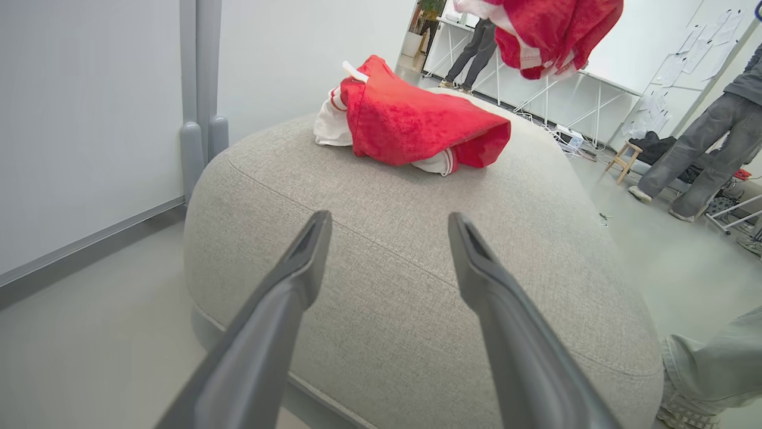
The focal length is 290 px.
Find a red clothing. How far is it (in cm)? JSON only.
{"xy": [411, 123], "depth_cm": 30.2}
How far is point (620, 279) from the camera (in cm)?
31.4
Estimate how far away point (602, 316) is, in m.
0.264
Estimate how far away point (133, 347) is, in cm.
40.6
